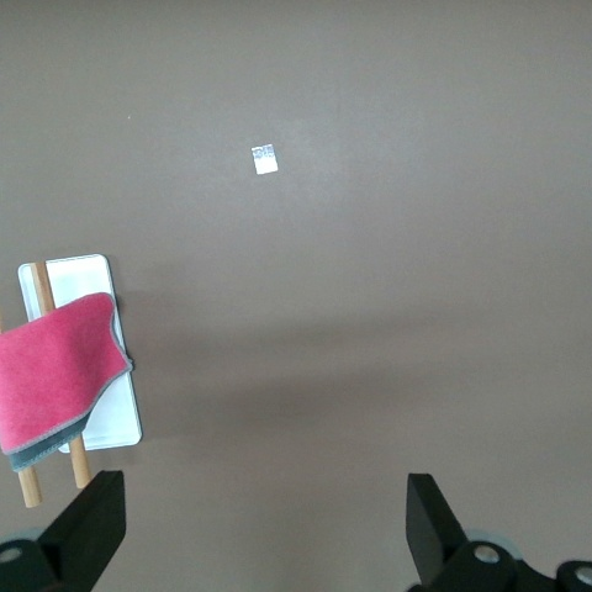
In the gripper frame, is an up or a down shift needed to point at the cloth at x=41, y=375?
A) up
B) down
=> B)
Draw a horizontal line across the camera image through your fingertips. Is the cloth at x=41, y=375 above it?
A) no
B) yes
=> B)
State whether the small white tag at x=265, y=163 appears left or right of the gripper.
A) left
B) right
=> A)
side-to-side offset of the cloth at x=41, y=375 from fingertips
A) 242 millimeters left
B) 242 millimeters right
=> A)
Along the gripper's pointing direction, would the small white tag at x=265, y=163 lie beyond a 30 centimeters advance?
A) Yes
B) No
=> A)
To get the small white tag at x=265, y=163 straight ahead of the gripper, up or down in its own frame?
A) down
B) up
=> B)
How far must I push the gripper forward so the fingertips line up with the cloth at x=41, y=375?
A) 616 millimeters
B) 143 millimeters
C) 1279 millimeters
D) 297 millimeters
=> D)
